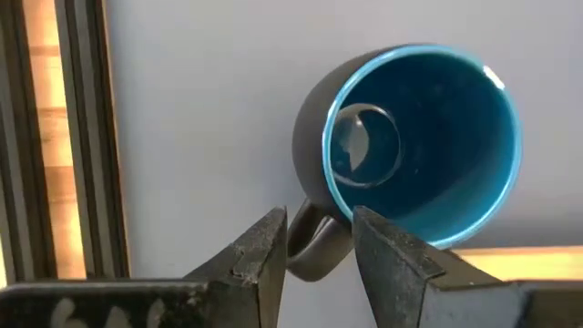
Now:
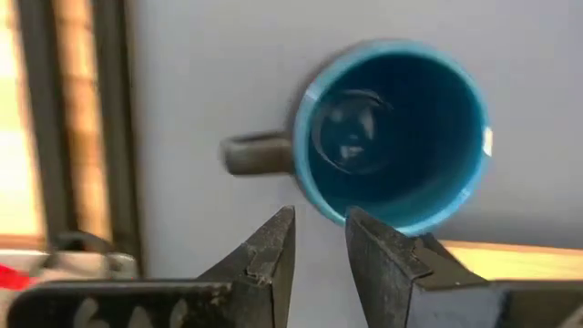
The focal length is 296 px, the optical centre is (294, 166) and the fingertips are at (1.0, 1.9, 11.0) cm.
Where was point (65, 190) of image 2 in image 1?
[38, 234]
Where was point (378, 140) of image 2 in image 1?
[387, 150]
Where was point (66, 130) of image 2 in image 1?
[40, 169]
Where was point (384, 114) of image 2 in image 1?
[390, 125]
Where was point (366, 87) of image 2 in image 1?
[368, 99]
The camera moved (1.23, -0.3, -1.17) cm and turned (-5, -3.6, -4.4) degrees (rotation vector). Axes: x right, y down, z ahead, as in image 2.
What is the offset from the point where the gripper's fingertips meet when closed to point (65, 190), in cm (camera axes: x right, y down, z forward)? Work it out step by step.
Match in image 1: (38, 234)
Lens distortion: small
Without the rotation = (38, 234) rotated by (5, 3.6, 4.4) degrees = (69, 187)
Parallax in x = 69 − 65 = 4 px, too small to triangulate
Depth by eye ≈ 23.4 cm
Right of the camera ≈ -18.4 cm
Down from the camera ≈ 1.9 cm
Offset = (right, down, depth) − fingertips = (-18.4, 1.9, 23.4) − (1.0, 1.9, 11.0) = (-19.4, 0.0, 12.4) cm
Between the fingers? no
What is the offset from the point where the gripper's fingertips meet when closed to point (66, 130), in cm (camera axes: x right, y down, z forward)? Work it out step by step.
Match in image 1: (40, 169)
Lens distortion: small
Without the rotation = (40, 169) rotated by (5, 3.6, 4.4) degrees = (71, 126)
Parallax in x = 71 − 66 = 5 px, too small to triangulate
Depth by eye ≈ 23.2 cm
Right of the camera ≈ -18.1 cm
Down from the camera ≈ -2.9 cm
Offset = (right, down, depth) − fingertips = (-18.1, -2.9, 23.2) − (1.0, 1.9, 11.0) = (-19.1, -4.8, 12.2) cm
Between the fingers? no
